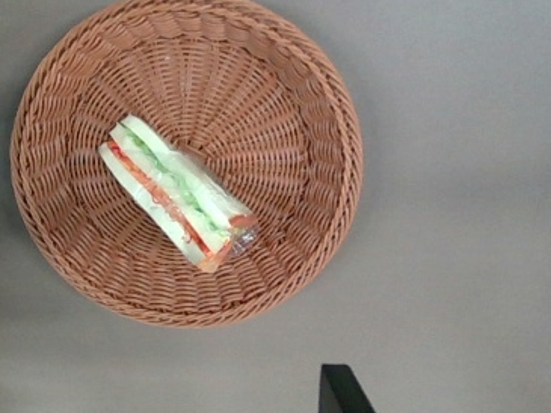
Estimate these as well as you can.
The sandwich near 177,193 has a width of 2.2in.
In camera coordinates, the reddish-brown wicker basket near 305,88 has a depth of 19.1in.
